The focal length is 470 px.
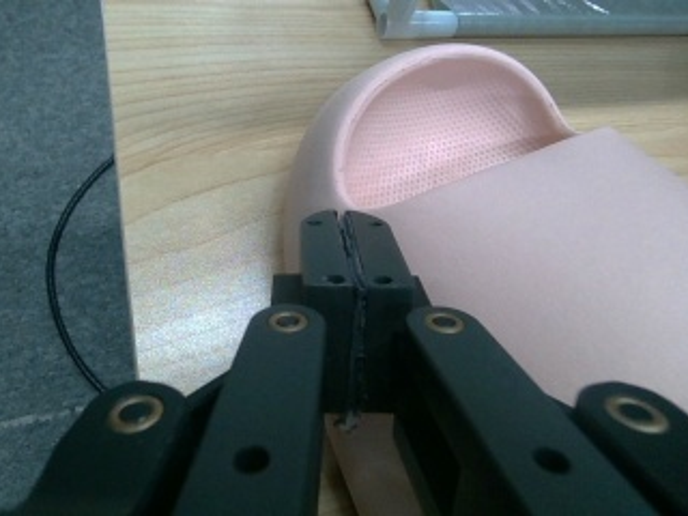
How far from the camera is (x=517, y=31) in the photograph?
0.754 feet

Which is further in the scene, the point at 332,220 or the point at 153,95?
the point at 153,95

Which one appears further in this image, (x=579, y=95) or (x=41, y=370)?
(x=41, y=370)

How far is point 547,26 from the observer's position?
236mm

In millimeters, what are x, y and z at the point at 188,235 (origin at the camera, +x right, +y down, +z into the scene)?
(-49, -7, 144)

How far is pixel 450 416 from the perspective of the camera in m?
0.063

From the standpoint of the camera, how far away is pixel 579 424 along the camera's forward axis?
0.208 feet

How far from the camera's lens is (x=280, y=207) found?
0.157 m

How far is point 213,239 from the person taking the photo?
0.146 meters

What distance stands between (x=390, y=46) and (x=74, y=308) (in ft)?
2.259

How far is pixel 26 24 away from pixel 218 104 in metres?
1.004

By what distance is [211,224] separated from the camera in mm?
147

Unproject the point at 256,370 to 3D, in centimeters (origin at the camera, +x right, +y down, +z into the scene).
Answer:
(-1.2, 1.6, 6.5)

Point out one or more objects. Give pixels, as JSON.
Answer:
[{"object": "pink slipper", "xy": [540, 280]}]

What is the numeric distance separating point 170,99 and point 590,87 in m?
0.194

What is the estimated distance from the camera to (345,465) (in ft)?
0.347

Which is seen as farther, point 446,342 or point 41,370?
point 41,370

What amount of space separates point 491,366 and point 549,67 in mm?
208
